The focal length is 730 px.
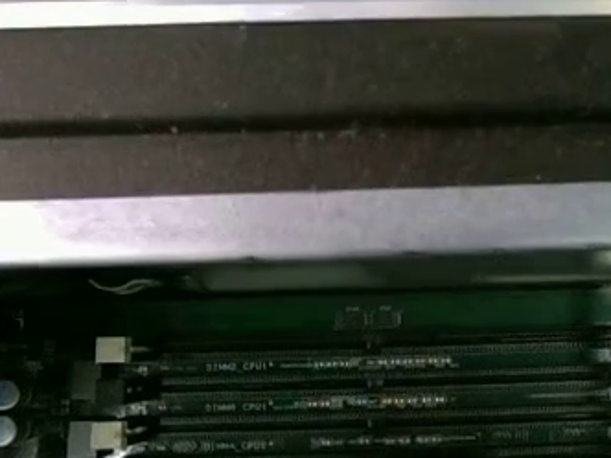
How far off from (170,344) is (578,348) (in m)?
0.109

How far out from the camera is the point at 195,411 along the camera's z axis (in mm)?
198

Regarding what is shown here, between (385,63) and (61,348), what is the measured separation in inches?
6.80

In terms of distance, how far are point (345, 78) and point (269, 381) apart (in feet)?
0.500

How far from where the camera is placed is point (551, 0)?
0.773 feet

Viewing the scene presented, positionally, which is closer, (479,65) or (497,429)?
(479,65)

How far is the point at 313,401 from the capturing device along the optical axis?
0.643 feet

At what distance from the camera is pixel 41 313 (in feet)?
0.678

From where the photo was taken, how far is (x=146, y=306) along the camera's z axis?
20.4 centimetres

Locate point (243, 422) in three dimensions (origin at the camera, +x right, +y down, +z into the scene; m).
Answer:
(-0.016, 0.051, 0.197)

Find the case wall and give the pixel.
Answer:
(392, 96)

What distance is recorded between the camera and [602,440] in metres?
0.186

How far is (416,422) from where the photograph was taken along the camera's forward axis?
19.2 cm

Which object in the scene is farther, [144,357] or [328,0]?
[328,0]

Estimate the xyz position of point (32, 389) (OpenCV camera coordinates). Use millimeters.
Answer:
(-72, 42, 205)

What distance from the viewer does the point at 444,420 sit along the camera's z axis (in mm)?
191

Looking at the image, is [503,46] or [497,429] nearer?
[503,46]
